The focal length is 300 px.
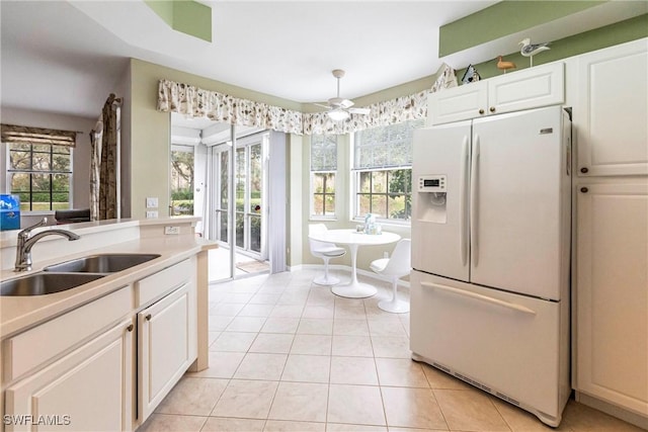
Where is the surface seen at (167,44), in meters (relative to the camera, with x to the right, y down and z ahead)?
(-1.35, -1.49, 2.59)

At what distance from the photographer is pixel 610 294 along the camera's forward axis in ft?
5.53

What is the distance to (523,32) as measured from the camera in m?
2.24

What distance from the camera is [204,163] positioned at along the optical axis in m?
6.76

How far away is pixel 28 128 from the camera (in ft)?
17.0

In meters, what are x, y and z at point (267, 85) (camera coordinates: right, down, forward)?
(-0.76, -1.76, 4.03)

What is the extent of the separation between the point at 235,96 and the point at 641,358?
445cm

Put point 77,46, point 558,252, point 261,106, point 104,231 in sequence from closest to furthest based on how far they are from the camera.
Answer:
point 558,252, point 104,231, point 77,46, point 261,106

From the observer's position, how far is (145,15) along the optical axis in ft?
7.29

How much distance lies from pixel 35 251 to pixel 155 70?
2547 mm

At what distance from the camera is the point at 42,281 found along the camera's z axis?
1395 millimetres

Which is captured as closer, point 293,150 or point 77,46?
point 77,46

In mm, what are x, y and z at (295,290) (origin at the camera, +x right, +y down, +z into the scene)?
(-378, 983, 3926)

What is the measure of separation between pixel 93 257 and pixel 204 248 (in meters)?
0.61

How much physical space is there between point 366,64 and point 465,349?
9.73 ft

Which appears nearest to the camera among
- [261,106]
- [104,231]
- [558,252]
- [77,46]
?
[558,252]

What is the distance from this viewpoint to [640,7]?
6.31ft

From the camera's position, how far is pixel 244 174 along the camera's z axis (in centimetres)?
568

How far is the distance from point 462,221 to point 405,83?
8.65 ft

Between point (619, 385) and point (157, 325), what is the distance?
254 cm

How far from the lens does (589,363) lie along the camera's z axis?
5.74 ft

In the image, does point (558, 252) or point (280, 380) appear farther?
point (280, 380)
